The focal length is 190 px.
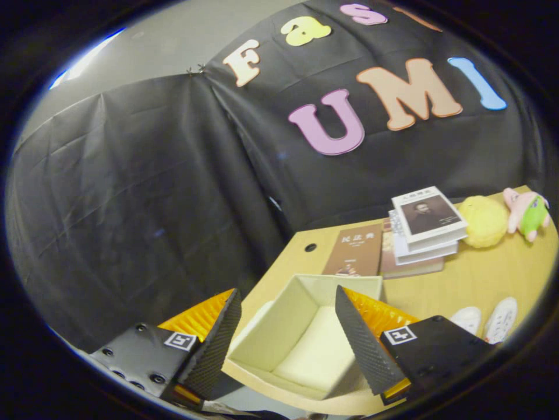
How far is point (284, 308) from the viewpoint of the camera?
343 mm

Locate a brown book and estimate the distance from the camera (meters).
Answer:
(354, 251), 0.556 meters

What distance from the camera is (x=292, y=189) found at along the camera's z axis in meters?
1.037

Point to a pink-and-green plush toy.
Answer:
(526,213)

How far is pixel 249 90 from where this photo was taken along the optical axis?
2.726 feet

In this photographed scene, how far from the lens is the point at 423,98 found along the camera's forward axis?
44.6 cm

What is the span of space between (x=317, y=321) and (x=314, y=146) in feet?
2.652

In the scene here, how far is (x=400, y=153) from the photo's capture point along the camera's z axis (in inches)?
26.01

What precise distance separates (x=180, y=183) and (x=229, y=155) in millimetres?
311

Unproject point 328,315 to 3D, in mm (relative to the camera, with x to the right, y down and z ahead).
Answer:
(117, 296, 393)

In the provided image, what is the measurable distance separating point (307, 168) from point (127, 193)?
2.764 ft

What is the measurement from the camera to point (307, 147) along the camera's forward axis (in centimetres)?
87.6

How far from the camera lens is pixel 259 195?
39.87 inches

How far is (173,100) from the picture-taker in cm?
76.7

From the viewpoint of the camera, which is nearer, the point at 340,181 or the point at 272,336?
the point at 272,336

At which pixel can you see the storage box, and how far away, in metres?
(261,345), 0.283 metres

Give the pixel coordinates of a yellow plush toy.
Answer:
(485,222)

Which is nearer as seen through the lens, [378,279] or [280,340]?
[378,279]

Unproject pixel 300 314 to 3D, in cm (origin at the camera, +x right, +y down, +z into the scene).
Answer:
(4.6, 27.1, 37.3)

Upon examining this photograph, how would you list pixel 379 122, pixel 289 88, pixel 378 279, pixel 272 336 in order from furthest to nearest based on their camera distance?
pixel 289 88
pixel 379 122
pixel 272 336
pixel 378 279

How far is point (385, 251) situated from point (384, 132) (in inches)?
21.95
